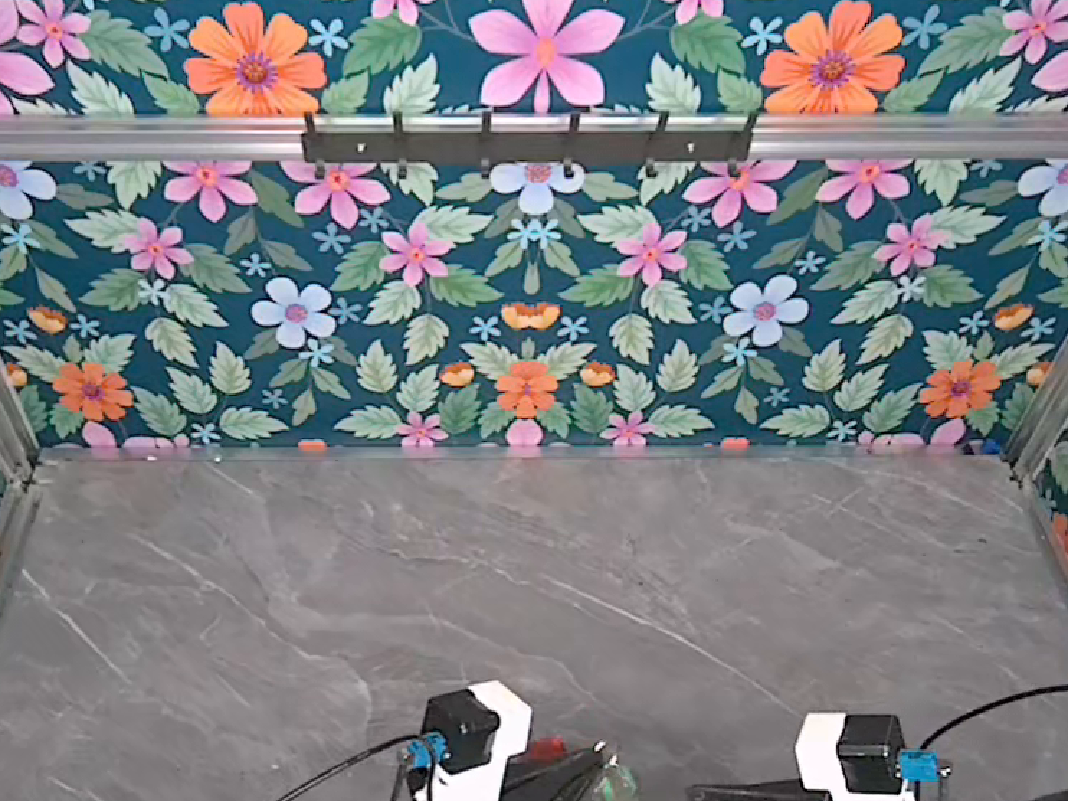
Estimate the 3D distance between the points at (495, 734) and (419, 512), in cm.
67.7
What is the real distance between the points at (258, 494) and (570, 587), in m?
0.371
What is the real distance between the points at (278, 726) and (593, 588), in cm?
35.5
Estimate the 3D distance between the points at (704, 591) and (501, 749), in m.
0.637
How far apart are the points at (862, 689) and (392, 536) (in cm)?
51.1
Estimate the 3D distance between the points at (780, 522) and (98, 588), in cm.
74.2
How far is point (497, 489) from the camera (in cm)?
120.4
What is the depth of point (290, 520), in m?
1.174
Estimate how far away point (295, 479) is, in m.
1.210
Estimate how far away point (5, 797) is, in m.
0.967
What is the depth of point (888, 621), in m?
1.092
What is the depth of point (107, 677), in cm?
104.6
